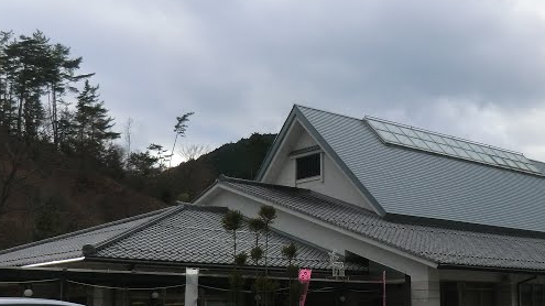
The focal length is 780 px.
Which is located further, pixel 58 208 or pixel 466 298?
pixel 58 208

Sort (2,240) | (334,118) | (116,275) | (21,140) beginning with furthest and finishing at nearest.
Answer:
(21,140) → (2,240) → (334,118) → (116,275)

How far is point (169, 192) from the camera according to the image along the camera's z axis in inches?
2679

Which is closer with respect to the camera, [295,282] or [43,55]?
[295,282]

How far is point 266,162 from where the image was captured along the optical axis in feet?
119

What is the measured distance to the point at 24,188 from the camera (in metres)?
60.4

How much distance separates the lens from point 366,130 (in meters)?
36.8

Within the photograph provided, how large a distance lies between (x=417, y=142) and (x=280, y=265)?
1495 cm

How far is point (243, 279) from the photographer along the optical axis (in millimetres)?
23261

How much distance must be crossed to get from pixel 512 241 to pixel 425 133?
8553 millimetres

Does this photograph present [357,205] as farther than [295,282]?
Yes

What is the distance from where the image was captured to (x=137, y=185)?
71.4m

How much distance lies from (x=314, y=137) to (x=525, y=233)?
1113 cm

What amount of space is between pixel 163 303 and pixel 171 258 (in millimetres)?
1380

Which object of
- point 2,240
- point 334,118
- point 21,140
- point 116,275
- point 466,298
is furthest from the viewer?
point 21,140

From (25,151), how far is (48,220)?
57.3ft

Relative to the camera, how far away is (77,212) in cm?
6138

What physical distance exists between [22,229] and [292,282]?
1343 inches

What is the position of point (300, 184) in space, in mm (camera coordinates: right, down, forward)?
(1256, 1418, 35179)

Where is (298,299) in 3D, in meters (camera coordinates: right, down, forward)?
(0.83, 4.62, 24.34)

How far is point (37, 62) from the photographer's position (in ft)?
218

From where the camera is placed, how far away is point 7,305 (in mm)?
11153

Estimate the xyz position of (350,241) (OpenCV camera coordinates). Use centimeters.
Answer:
(285, 324, 2822)
